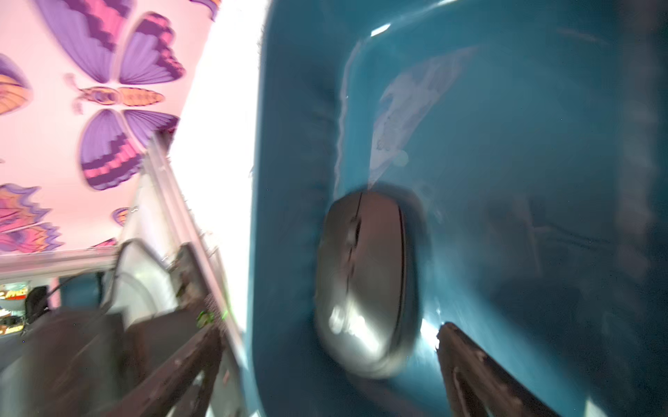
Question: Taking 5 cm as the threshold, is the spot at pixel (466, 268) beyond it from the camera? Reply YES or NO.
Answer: YES

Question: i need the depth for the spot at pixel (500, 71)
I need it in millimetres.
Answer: Around 115 mm

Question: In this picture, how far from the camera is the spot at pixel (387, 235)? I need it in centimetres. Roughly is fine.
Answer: Around 12 cm

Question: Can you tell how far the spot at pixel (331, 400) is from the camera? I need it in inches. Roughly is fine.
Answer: Around 5 in

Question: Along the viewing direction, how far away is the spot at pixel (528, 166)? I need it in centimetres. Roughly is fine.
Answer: Around 11 cm

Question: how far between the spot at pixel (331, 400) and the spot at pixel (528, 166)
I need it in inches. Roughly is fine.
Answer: Around 6 in

